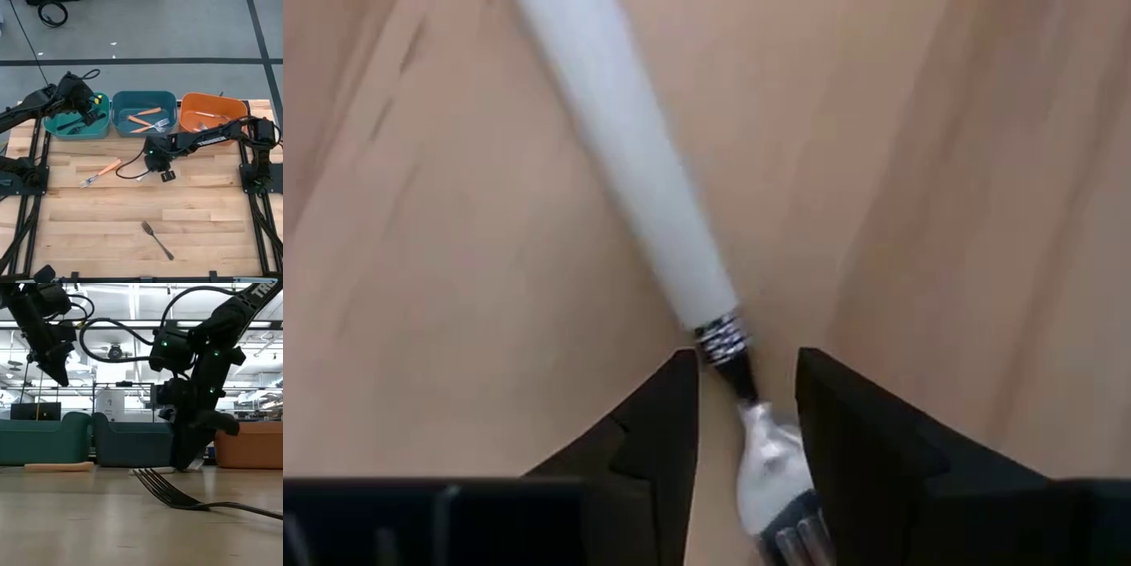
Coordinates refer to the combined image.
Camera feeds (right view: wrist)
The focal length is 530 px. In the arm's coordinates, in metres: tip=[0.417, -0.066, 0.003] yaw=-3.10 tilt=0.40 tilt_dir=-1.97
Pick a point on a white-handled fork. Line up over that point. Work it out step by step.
White-handled fork: pixel (631, 163)
Where the gripper would land: (746, 361)
Gap right in the picture ~ -0.025 m
Gap up in the picture ~ 0.042 m
Picture right, in the arm's axes = (cos(yaw), sin(yaw)) = (cos(-3.10), sin(-3.10)) = (-0.999, -0.042)
Picture up, in the arm's axes = (-sin(yaw), cos(yaw)) = (0.042, -0.999)
Move = gap right * picture right + gap up * picture up = -0.025 * (-0.999, -0.042) + 0.042 * (0.042, -0.999) = (0.027, -0.041) m
Goal = tip + move = (0.417, -0.066) + (0.027, -0.041) = (0.444, -0.107) m
Length of the move = sqrt(0.027**2 + (-0.041)**2) = 0.049 m
Lined up to begin with (within 0.02 m)? 0.049 >= 0.02, so no
